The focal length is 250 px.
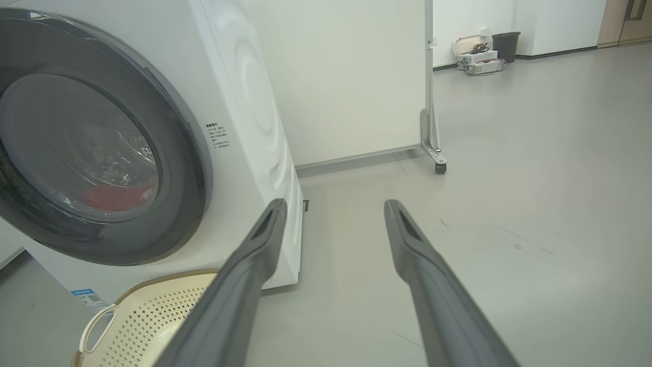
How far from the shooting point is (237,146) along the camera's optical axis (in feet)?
1.45

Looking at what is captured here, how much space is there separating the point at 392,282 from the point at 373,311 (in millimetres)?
97

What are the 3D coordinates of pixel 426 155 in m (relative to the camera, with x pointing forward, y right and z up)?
(1.162, 0.462, 0.222)

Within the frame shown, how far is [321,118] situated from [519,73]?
7.054ft

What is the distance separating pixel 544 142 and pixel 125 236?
59.31 inches

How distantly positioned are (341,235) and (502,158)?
76.3 cm

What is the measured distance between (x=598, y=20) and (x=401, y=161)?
2779 millimetres

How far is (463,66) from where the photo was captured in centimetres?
241.3

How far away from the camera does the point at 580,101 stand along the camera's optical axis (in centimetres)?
137.9

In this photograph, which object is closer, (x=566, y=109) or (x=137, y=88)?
(x=137, y=88)

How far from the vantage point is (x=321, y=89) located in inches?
37.21

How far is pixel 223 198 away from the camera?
1.624 ft

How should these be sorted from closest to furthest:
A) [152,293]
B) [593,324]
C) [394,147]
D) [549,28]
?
[593,324]
[152,293]
[394,147]
[549,28]

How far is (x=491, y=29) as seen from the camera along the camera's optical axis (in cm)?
234.9

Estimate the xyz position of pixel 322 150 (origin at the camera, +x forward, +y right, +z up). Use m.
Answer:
(1.079, -0.018, 0.230)

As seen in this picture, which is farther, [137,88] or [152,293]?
[152,293]

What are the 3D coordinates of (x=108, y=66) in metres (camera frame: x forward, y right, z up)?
(0.334, -0.301, 0.191)

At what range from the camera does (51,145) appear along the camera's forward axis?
1.517ft

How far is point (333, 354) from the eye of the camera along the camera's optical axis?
1.690ft

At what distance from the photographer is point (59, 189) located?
19.30 inches

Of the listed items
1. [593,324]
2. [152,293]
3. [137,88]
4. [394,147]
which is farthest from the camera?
[394,147]

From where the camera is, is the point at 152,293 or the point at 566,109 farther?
the point at 566,109

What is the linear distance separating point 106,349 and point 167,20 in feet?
1.99
